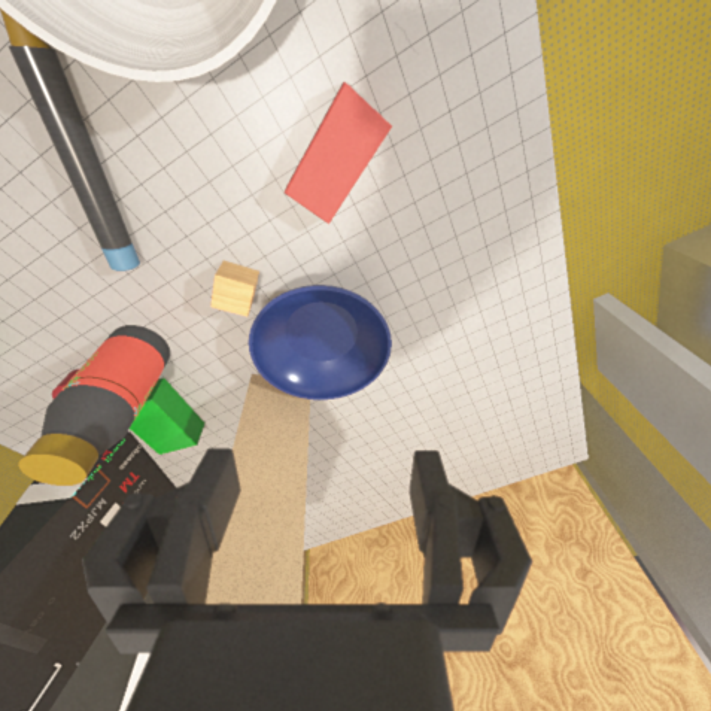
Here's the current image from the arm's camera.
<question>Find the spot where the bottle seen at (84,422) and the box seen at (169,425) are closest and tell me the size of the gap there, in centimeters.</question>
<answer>1 cm.</answer>
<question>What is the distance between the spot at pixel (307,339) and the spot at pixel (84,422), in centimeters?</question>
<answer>15 cm.</answer>
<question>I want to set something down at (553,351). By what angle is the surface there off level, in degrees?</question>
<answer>0°.</answer>
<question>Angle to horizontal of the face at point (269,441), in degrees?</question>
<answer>90°.</answer>
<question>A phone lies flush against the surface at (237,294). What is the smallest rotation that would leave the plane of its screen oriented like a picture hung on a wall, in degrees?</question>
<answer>90°.</answer>
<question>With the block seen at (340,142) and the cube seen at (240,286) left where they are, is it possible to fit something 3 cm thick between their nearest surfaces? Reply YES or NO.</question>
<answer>YES.</answer>
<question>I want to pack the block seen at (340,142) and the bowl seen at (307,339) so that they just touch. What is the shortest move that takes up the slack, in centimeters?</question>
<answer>4 cm.</answer>
